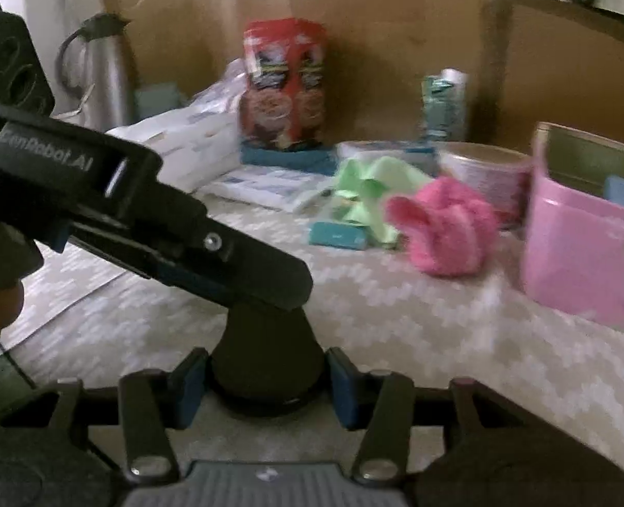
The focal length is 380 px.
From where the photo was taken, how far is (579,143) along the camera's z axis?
369 millimetres

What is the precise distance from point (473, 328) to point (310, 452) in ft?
0.344

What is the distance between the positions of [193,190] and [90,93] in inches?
16.80

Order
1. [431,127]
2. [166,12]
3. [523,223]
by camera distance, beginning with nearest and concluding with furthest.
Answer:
[523,223], [431,127], [166,12]

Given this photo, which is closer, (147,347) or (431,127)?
(147,347)

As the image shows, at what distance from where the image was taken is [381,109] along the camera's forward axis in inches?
21.04

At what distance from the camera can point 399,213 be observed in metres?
0.203

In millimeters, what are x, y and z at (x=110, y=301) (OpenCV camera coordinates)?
(-116, 28, 200)

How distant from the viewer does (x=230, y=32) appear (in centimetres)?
57.8

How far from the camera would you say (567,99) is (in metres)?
0.393

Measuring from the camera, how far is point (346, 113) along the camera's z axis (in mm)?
560

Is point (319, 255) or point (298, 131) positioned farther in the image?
point (298, 131)

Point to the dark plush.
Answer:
(269, 340)

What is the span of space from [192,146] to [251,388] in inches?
11.29

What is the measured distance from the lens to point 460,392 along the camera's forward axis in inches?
3.24

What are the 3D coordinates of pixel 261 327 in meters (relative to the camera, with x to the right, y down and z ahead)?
(-0.017, 0.025, 0.130)

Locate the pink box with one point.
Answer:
[600,254]

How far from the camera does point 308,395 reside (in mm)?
114

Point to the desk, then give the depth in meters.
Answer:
(456, 345), 0.174 meters

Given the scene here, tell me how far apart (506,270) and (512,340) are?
0.216ft
